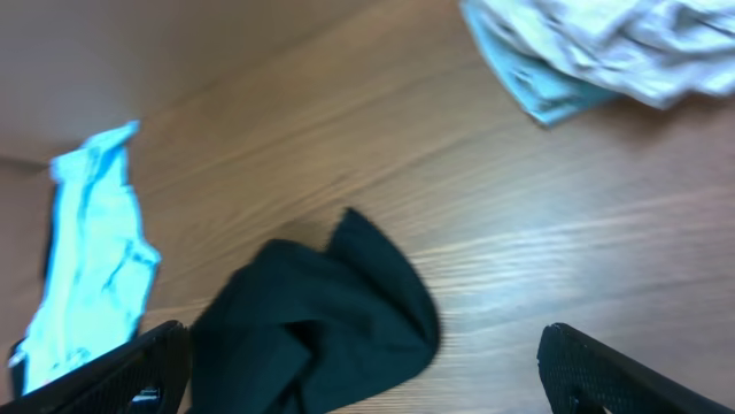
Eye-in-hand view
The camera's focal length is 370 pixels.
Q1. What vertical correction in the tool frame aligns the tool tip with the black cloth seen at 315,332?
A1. down: 9.9 inches

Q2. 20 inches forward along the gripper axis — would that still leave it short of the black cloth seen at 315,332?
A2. no

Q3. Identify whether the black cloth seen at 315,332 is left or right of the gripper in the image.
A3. left

